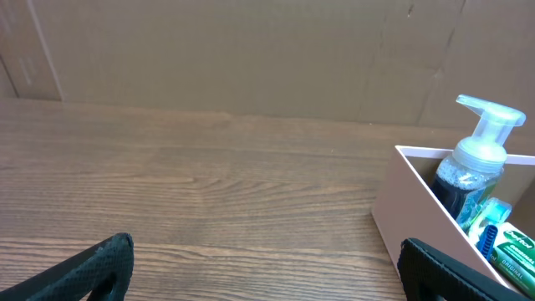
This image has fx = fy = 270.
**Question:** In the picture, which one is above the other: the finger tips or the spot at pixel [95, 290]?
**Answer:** The finger tips.

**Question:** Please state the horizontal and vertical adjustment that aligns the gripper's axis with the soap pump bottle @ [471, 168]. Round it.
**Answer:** Right by 20cm, down by 6cm.

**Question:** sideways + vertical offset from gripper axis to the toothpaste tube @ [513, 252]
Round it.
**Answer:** Right by 26cm, down by 15cm.

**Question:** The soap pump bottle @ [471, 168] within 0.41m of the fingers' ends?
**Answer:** Yes.

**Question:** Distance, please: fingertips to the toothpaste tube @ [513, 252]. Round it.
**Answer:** Approx. 33cm.

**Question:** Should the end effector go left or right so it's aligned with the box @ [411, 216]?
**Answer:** Right.

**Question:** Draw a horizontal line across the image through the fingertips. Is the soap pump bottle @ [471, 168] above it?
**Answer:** Yes.

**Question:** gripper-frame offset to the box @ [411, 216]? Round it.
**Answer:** Right by 14cm, down by 10cm, forward by 13cm.

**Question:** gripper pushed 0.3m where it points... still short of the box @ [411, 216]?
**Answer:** No.

